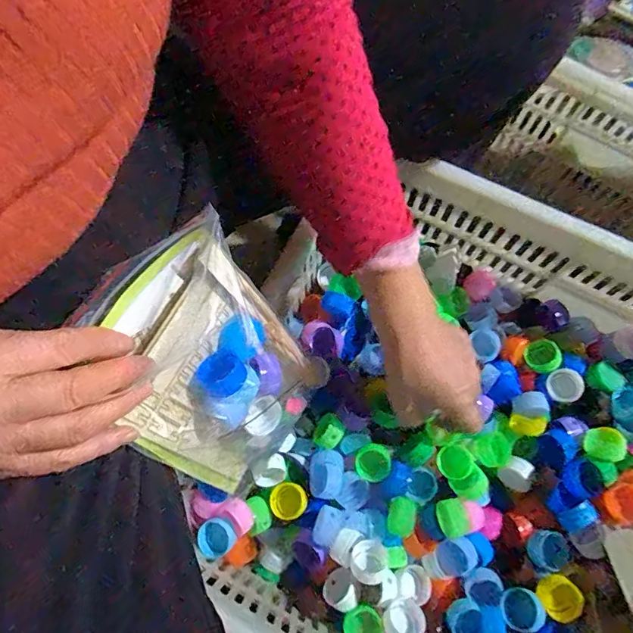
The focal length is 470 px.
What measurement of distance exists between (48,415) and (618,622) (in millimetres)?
437

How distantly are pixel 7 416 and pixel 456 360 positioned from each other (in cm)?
31.4

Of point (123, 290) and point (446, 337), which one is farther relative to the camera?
point (446, 337)

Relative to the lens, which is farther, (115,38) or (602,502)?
(602,502)

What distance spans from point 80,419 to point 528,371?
411 mm

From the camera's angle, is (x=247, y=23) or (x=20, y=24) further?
(x=247, y=23)

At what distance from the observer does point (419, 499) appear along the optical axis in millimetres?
443

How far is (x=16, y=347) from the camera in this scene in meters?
0.231

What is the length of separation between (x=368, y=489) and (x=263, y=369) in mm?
175

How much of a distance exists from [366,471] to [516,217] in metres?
0.274

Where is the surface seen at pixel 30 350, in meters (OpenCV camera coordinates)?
(-0.142, 0.017, 0.235)

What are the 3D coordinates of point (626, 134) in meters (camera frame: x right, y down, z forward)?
(0.328, -0.193, 0.500)

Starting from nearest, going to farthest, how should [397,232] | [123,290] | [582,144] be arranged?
[123,290], [397,232], [582,144]

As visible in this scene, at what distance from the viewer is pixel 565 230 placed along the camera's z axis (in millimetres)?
422

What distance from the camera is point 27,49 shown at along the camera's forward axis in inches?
6.67

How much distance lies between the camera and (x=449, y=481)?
44.1cm

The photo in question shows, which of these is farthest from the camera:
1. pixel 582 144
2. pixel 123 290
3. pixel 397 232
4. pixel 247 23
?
pixel 582 144

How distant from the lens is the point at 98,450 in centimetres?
26.5

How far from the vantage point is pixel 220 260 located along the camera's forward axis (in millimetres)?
317

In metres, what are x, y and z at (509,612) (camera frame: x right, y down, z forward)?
(0.163, 0.250, 0.399)

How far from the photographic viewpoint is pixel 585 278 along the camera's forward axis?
460 millimetres

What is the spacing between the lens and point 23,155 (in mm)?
186
